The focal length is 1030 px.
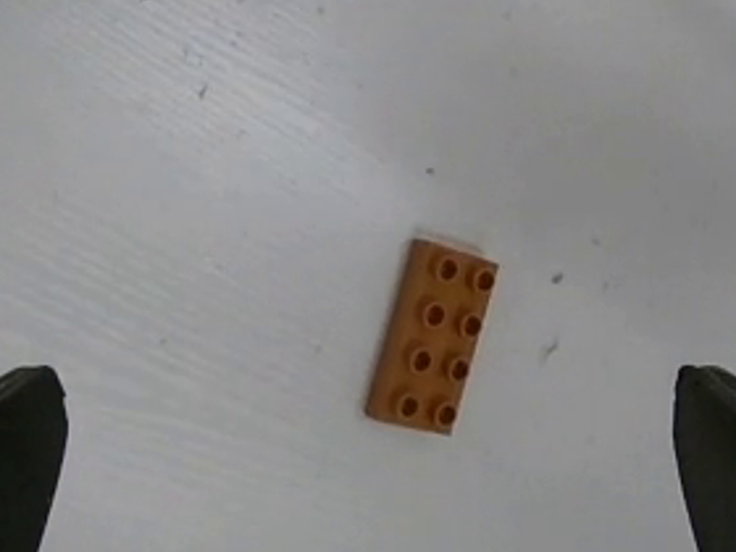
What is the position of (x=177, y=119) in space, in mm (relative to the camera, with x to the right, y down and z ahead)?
(-57, -47, 309)

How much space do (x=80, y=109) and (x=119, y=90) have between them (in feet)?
0.041

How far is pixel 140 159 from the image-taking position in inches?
12.00

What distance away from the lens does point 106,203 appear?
0.302 m

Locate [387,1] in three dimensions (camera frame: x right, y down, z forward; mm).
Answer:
(7, -90, 337)

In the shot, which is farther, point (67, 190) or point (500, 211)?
point (500, 211)

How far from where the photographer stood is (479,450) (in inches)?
14.97

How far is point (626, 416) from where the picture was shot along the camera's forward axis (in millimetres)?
414

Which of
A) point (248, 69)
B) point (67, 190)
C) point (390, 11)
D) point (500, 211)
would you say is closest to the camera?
point (67, 190)

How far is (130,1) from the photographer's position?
29.7cm

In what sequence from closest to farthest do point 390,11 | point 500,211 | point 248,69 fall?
point 248,69, point 390,11, point 500,211

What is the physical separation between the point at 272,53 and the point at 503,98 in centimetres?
9.0

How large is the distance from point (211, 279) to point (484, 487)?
136 millimetres

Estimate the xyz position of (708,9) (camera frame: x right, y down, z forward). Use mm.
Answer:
(136, -107, 406)

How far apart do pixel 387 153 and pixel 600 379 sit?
0.132 metres

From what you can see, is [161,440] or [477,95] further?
[477,95]

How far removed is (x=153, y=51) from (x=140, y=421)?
111 millimetres

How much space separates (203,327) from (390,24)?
11.6 centimetres

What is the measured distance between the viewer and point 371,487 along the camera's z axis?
1.180 feet

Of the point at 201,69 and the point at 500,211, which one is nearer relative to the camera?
the point at 201,69

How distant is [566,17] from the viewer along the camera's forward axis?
373 millimetres

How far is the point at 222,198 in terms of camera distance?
319 mm

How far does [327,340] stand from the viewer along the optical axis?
0.343 metres
